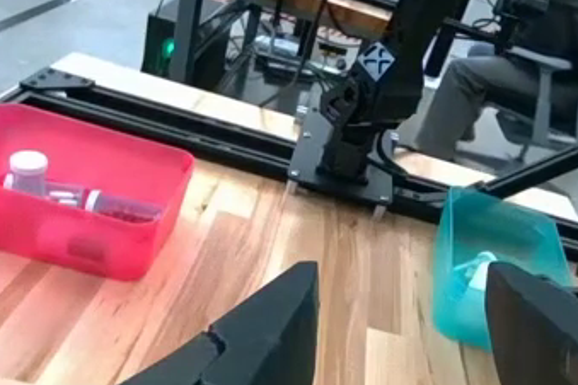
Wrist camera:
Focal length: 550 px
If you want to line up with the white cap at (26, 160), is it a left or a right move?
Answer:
left
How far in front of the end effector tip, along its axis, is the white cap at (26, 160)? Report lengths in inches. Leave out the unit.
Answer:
13.2
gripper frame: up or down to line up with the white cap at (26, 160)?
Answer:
down
